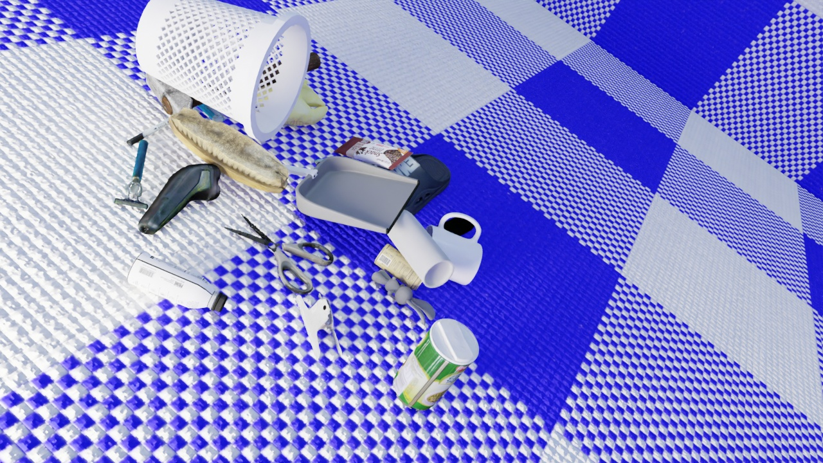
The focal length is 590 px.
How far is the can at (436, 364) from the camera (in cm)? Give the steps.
Edges: (467, 327), (400, 401)
Actual size across the view ~ 12.9 cm
Size in the image = sqrt((467 - 400)**2 + (401 - 327)**2) = 100 px
Depth = focal length * actual size / size in the image = 590 * 12.9 / 100 = 76.1 cm
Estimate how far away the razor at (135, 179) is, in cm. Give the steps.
Edges: (140, 140), (140, 209)
Actual size across the view ~ 9.8 cm
Size in the image = 209 - 140 = 69 px
Depth = focal length * actual size / size in the image = 590 * 9.8 / 69 = 83.8 cm
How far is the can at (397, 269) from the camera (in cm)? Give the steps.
Edges: (379, 252), (421, 284)
Actual size across the view ~ 8.3 cm
Size in the image = sqrt((421 - 379)**2 + (284 - 252)**2) = 53 px
Depth = focal length * actual size / size in the image = 590 * 8.3 / 53 = 92.4 cm
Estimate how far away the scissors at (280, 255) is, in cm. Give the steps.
Edges: (225, 227), (312, 290)
Actual size across the view ~ 15.6 cm
Size in the image = sqrt((312 - 225)**2 + (290 - 227)**2) = 107 px
Depth = focal length * actual size / size in the image = 590 * 15.6 / 107 = 86.0 cm
